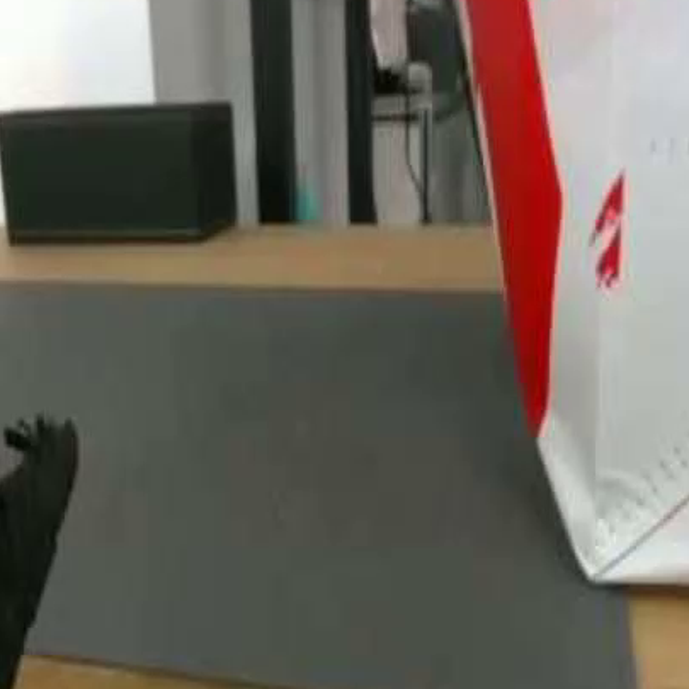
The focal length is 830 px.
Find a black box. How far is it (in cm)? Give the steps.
Pixel: (97, 172)
Edges: (2, 179), (233, 170)
Apparent span = sqrt((233 - 2)**2 + (179 - 170)**2) = 231 px
Physical span ~ 22.4 cm
Distance = focal length * physical span / apparent span = 830 * 22.4 / 231 = 80.5 cm
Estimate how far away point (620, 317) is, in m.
0.232
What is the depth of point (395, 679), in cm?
22.7
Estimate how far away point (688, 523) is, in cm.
23.8
